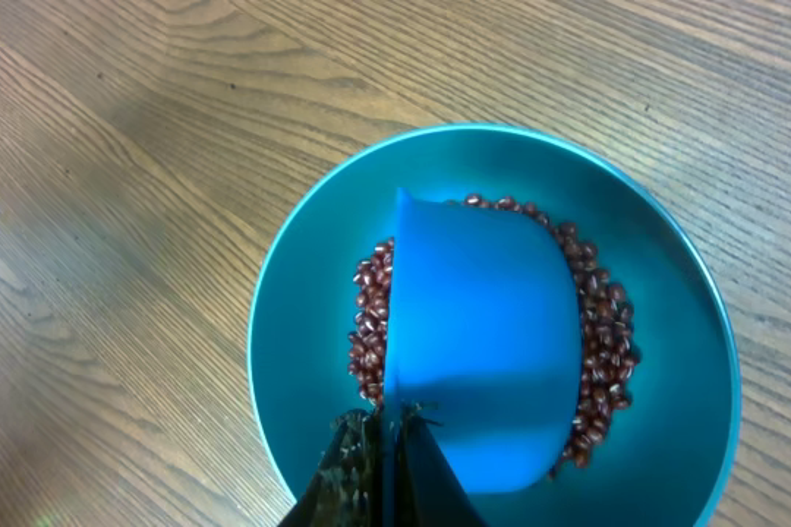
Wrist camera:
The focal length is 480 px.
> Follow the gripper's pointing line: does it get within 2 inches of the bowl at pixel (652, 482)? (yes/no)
no
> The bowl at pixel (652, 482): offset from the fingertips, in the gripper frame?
right: 3.4 inches; down: 2.4 inches; forward: 1.6 inches
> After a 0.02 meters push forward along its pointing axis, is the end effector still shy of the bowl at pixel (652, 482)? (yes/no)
yes
